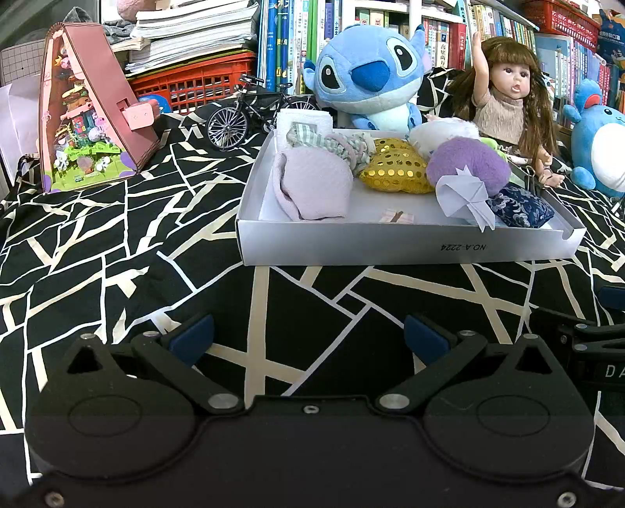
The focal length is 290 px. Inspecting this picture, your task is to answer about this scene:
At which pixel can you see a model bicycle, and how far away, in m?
(250,113), 0.396 m

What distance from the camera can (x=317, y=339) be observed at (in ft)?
0.482

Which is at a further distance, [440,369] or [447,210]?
[447,210]

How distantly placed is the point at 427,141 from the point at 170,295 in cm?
26.9

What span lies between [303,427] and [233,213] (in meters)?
0.210

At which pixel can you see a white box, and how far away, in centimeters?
(391,246), 18.1 centimeters

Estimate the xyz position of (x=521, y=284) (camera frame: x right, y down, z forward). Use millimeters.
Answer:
(156, 29, 173)

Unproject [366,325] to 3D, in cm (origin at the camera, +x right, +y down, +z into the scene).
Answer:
(3.1, 4.4, 15.4)

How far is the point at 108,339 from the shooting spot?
0.134 m

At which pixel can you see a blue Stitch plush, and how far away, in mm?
(367, 78), 298 mm

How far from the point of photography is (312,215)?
0.216 meters

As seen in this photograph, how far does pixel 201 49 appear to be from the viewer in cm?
32.9

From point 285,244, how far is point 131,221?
16.2 cm

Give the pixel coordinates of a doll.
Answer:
[508, 101]

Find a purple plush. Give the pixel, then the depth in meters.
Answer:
(469, 163), 0.220 meters

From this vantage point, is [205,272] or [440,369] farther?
[205,272]

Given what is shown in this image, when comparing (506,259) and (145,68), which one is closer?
(506,259)

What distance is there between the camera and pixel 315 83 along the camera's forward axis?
1.163 feet

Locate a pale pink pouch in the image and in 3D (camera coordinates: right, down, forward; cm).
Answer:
(313, 183), at (0.2, -4.7, 21.5)

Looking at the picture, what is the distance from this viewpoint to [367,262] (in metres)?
0.189

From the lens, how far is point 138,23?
29.6 cm

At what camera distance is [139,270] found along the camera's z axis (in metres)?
0.183

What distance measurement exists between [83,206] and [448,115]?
0.575 m
